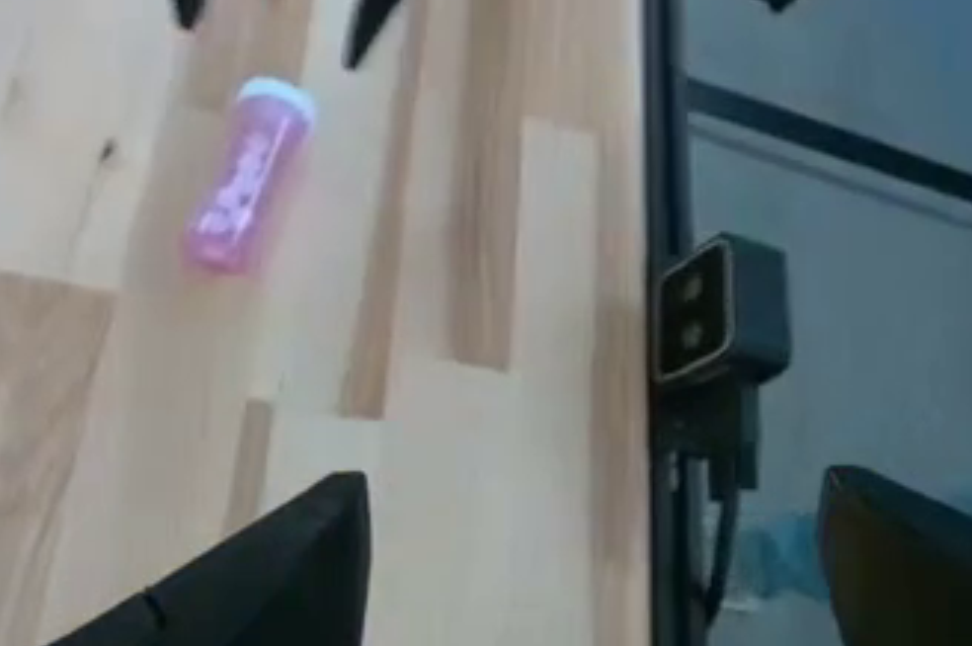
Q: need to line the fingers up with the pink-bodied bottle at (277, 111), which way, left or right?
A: left
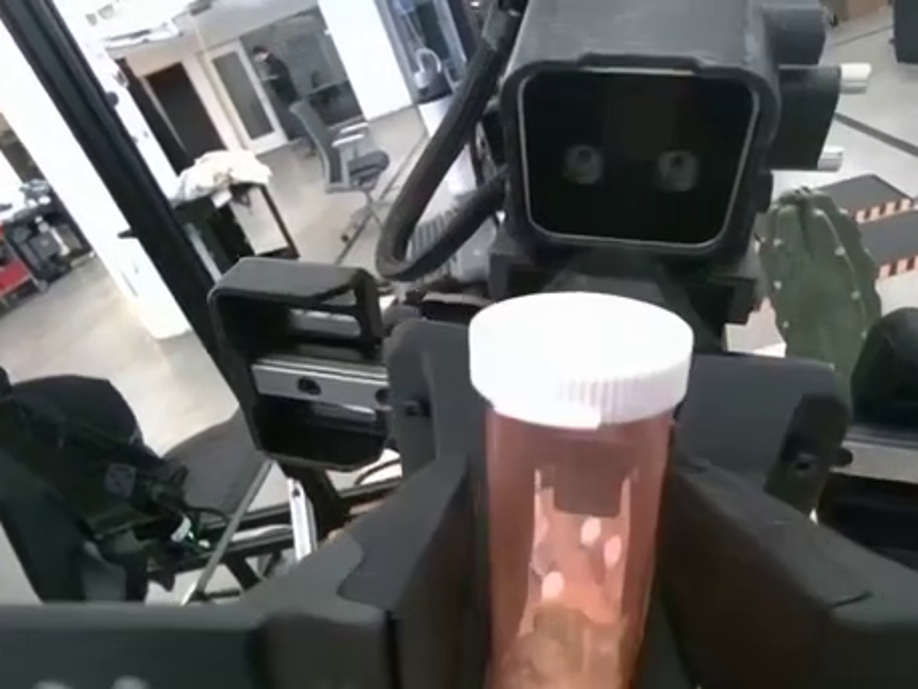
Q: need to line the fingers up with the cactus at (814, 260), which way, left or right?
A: right
